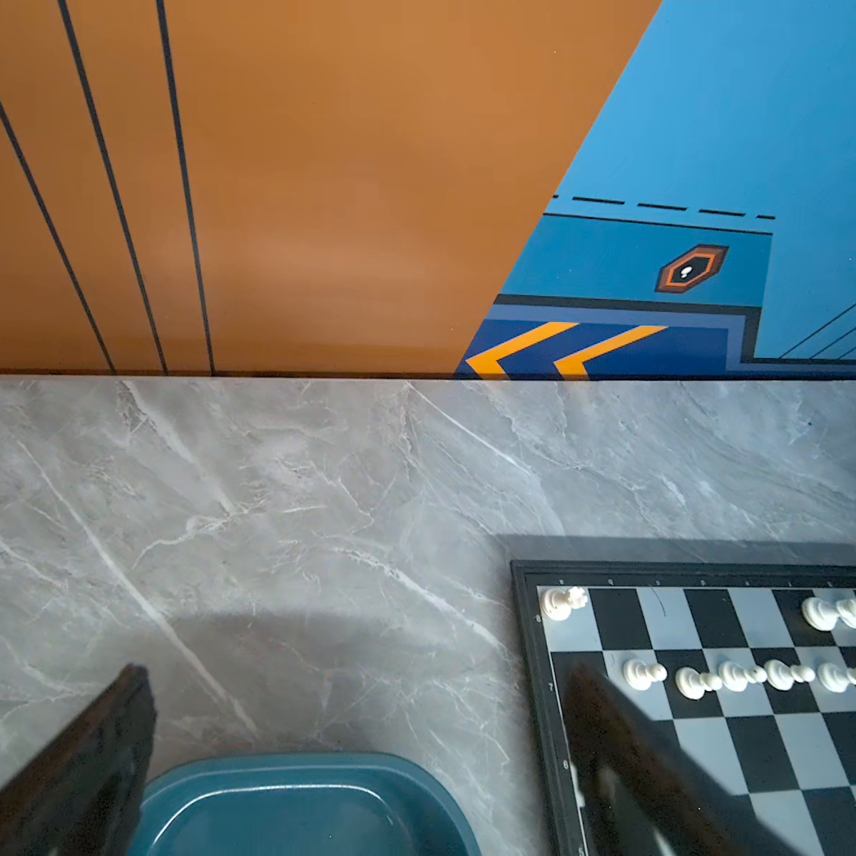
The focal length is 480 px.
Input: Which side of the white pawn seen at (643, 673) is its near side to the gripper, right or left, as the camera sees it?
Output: left
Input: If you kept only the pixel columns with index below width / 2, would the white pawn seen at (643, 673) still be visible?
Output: no
